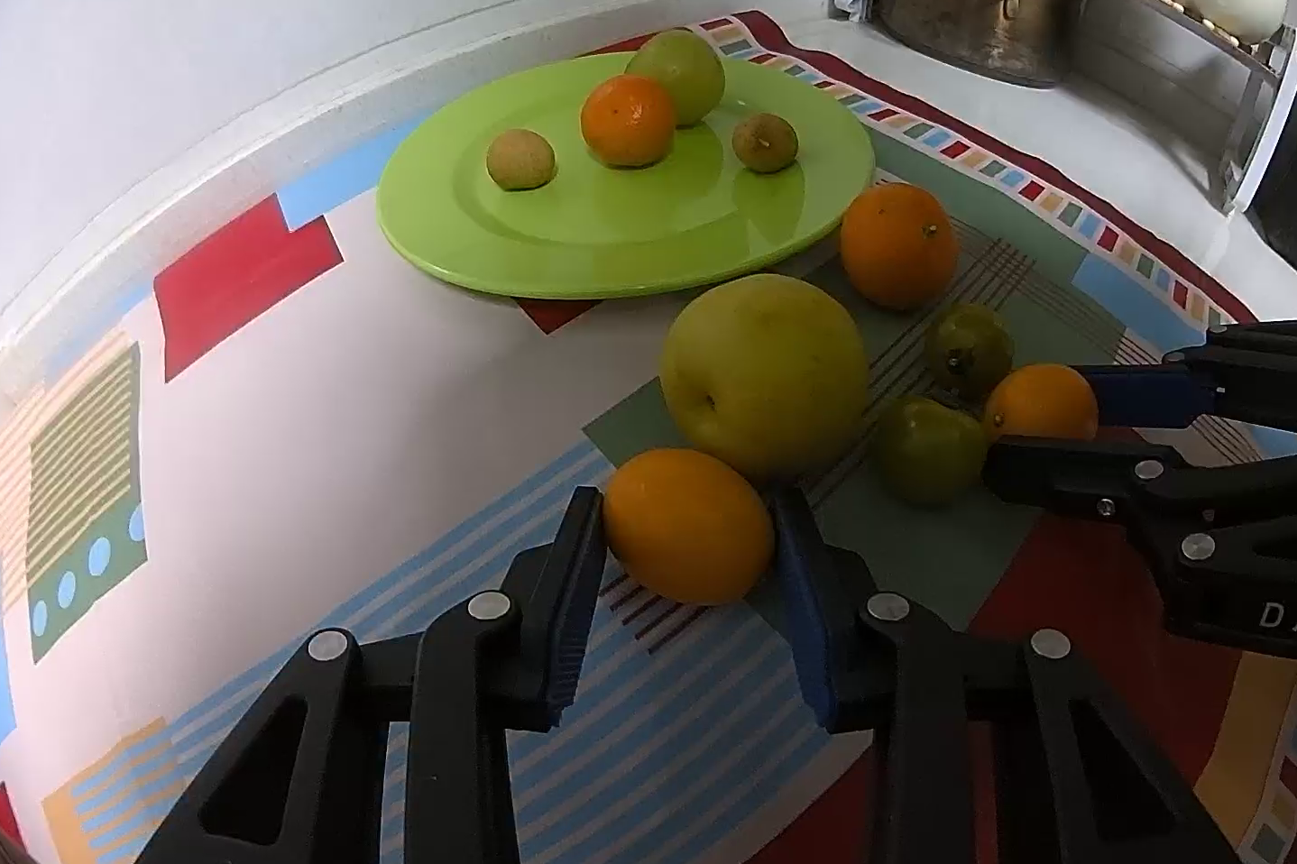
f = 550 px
how wide is the green apple seen at (766,365), more than 20 millimeters?
1: Yes 2: No
1: Yes
distance from camera to the green plate?
1: 208 millimeters 2: 131 millimeters
1: 208 millimeters
What is the distance between the green plate seen at (691,219) and the green apple seen at (766,365), measured point to point?
1: 110 millimeters 2: 181 millimeters
1: 110 millimeters
